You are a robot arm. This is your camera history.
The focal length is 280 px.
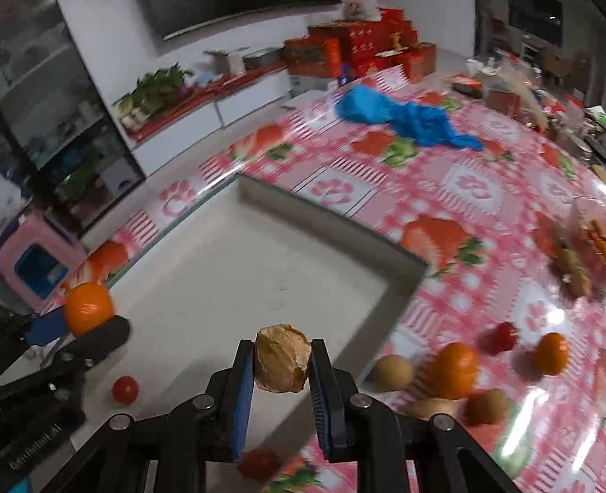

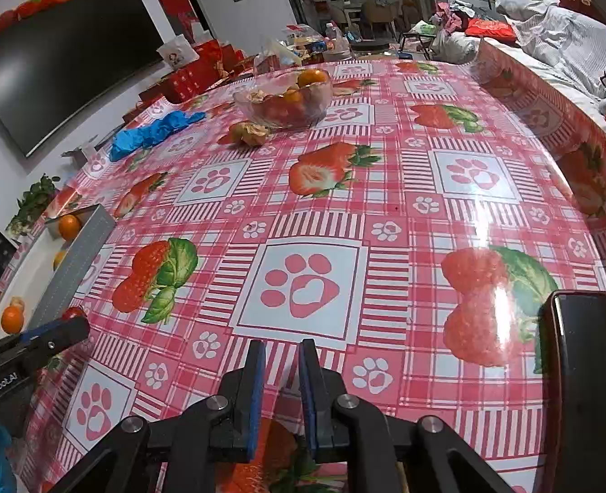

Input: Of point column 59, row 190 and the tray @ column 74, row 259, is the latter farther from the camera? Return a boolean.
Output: False
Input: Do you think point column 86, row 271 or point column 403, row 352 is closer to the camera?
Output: Point column 403, row 352.
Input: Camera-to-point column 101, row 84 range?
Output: 59.3 inches.
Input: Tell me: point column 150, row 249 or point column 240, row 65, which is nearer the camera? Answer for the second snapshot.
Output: Point column 150, row 249.
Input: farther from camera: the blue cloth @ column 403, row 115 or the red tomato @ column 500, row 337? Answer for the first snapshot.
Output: The blue cloth.
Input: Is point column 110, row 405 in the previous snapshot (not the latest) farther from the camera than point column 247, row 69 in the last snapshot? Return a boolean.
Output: False
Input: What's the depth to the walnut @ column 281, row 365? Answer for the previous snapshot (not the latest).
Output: 3.8 inches.
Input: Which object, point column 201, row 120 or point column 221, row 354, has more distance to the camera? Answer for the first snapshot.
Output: Point column 201, row 120.
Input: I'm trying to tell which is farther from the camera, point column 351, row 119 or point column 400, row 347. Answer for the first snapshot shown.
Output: Point column 351, row 119.
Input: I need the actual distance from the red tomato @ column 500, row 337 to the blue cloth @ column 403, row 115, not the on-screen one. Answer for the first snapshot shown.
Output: 13.5 inches.
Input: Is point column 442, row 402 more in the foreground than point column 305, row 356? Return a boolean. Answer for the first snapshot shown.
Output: False
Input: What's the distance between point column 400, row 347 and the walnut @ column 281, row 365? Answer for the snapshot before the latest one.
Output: 4.8 inches.
